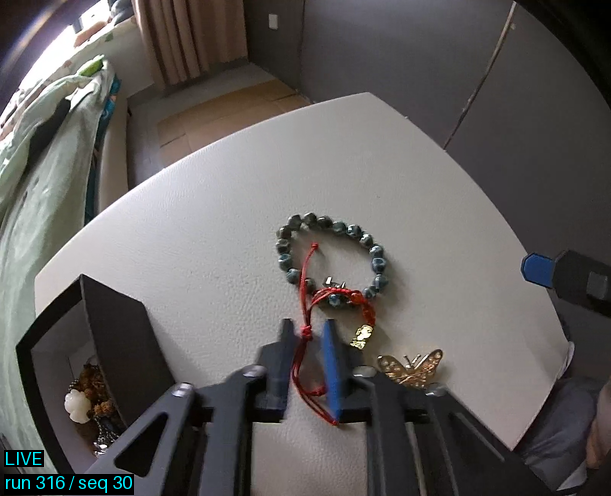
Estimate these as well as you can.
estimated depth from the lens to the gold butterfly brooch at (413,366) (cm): 11
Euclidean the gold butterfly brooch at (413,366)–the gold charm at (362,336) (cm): 4
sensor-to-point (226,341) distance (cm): 12
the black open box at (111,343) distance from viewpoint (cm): 7
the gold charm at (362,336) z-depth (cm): 12
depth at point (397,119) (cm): 19
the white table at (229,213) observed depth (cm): 15
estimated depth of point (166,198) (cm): 15
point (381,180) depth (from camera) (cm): 16
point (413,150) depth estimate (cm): 17
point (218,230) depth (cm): 14
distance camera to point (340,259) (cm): 14
